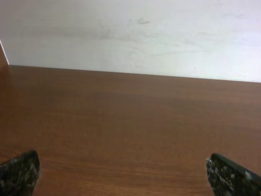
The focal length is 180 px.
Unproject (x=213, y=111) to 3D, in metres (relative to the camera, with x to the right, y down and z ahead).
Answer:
(0.206, 0.034, 0.439)

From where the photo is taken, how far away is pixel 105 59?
24.53 inches

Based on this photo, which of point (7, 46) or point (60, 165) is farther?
point (7, 46)

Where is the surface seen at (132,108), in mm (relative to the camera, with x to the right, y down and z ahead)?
(6, 25, 444)

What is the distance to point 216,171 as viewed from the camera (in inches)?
3.50

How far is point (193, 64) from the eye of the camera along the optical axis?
594mm

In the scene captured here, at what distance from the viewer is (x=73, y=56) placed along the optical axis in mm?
632

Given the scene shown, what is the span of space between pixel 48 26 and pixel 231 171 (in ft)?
2.175

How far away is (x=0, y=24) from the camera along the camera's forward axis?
605 mm

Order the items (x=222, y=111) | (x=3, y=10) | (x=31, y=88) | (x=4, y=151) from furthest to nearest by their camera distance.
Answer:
1. (x=3, y=10)
2. (x=31, y=88)
3. (x=222, y=111)
4. (x=4, y=151)

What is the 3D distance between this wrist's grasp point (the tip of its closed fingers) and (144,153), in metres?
0.236

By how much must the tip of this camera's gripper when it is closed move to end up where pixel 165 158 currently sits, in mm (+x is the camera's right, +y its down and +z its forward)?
(63, 73, 216)

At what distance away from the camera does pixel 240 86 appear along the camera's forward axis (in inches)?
22.32

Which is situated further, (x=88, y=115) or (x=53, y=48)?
(x=53, y=48)

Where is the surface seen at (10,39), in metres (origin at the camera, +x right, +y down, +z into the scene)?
(-0.439, -0.213, 0.629)

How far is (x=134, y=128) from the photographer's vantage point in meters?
0.378

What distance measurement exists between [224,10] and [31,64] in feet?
2.224

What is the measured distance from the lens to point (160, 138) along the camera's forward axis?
13.93 inches

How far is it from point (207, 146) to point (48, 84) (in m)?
0.470

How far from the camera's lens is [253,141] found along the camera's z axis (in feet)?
1.161

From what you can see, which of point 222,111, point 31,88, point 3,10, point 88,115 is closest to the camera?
point 88,115

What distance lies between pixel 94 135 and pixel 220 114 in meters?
0.305

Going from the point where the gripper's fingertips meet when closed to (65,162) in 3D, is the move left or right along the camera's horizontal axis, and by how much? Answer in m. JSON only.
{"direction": "left", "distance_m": 0.107}

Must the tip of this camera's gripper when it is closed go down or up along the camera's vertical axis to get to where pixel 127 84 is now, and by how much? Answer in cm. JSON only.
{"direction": "up", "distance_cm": 7.8}

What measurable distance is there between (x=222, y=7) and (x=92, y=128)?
1.585 feet

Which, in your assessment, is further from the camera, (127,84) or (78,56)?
(78,56)

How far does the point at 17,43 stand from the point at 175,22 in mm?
557
